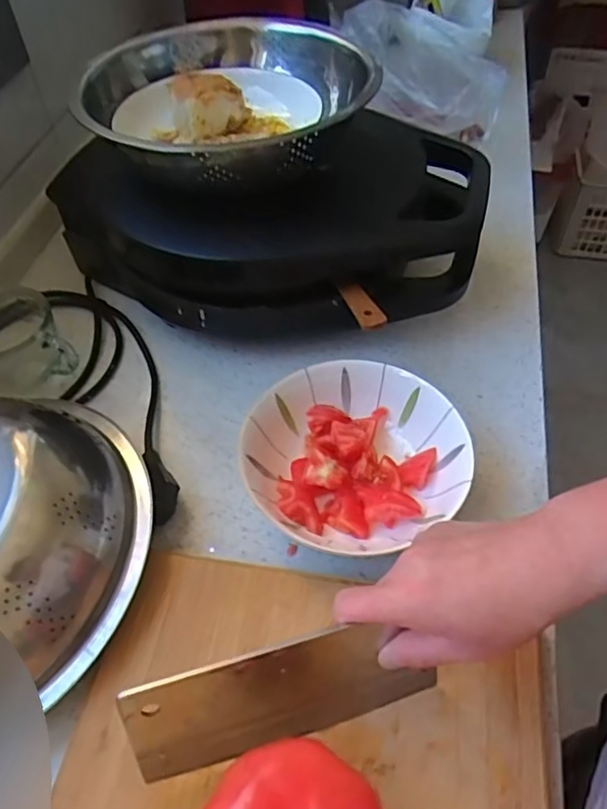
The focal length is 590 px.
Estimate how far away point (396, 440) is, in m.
0.46
